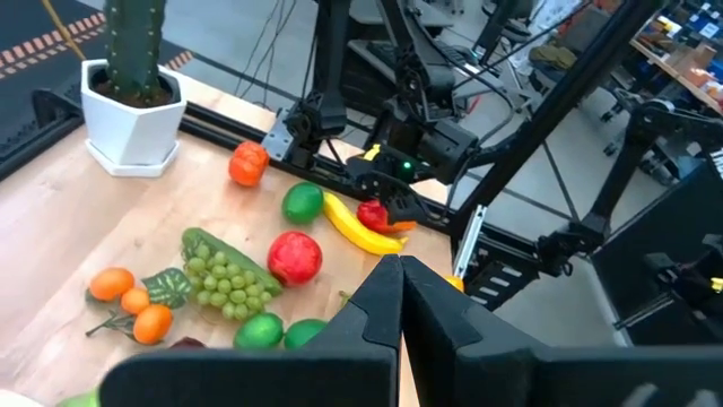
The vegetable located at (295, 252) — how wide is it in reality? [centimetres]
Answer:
Somewhere near 8.0 cm.
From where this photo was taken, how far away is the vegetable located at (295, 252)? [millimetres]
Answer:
It's about 527 mm away.
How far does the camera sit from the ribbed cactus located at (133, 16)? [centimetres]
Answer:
It's about 43.8 cm away.
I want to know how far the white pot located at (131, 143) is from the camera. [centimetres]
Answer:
Approximately 53.3 cm.
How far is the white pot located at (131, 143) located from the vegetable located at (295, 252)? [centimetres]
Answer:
It's about 29.1 cm.
